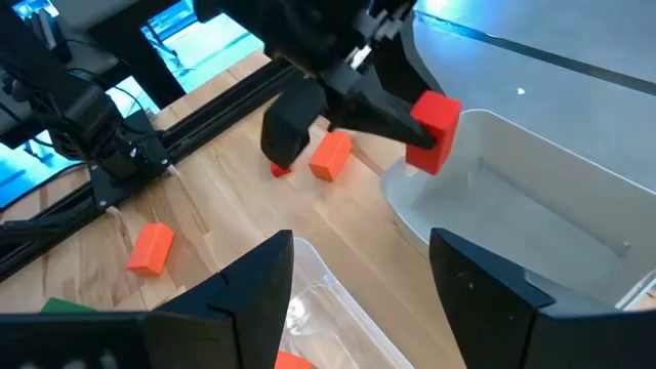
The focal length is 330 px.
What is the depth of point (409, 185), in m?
0.353
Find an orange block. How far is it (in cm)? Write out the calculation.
Position in the image: (147, 261)
Opposite edges: (141, 275), (161, 224)
Apparent span = √((161 − 141)² + (275 − 224)²) = 55 px
Physical span ≈ 6.6 cm
Distance = focal length × physical span ÷ apparent span = 330 × 6.6 ÷ 55 = 39.6 cm
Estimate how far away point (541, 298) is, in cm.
6.2
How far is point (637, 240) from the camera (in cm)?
26.5
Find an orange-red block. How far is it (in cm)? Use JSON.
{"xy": [436, 109], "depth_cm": 23.6}
